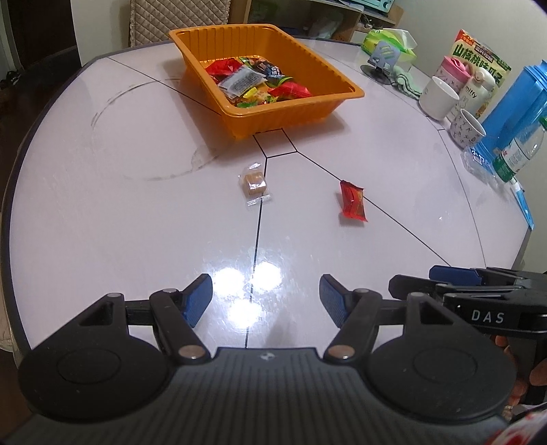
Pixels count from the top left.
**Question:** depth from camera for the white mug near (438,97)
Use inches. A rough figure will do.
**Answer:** 17

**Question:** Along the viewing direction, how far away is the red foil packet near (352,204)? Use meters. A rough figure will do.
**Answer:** 0.28

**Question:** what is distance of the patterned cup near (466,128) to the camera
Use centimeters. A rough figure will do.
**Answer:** 42

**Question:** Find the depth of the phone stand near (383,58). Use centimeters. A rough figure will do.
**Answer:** 47

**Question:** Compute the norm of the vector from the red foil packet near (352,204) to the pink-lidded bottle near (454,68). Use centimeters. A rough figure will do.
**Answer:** 55

